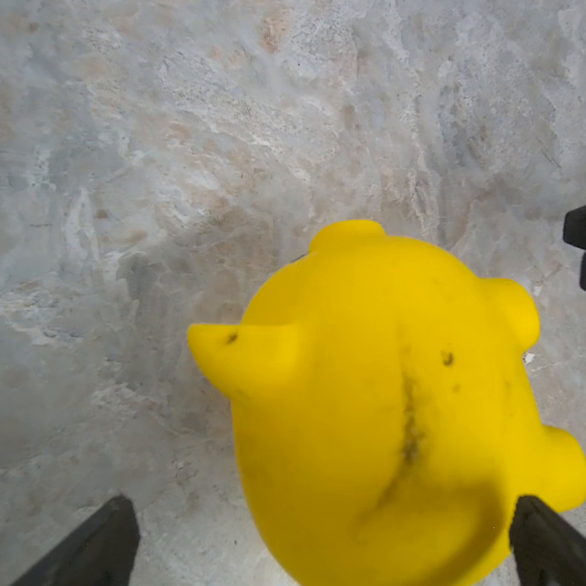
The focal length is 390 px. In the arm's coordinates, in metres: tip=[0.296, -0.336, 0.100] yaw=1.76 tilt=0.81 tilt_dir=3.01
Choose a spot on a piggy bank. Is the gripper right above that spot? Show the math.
Piggy bank: at (391, 436)
Going straight down, the gripper lands at: (327, 511)
Gap right in the picture ≈ 0.011 m
Gap up in the picture ≈ 0.016 m
Picture right, in the arm's axes = (cos(yaw), sin(yaw)) = (cos(1.76), sin(1.76)) = (-0.188, 0.982)
Picture up, in the arm's axes = (-sin(yaw), cos(yaw)) = (-0.982, -0.188)
Move = gap right × picture right + gap up × picture up = 0.011 × (-0.188, 0.982) + 0.016 × (-0.982, -0.188) = (-0.018, 0.008) m
Goal = tip + move = (0.296, -0.336) + (-0.018, 0.008) = (0.278, -0.328) m
Length of the move = √((-0.018)² + 0.008²) = 0.01970 m
Lined up (within 0.02 m)? 0.01970 < 0.02, so yes
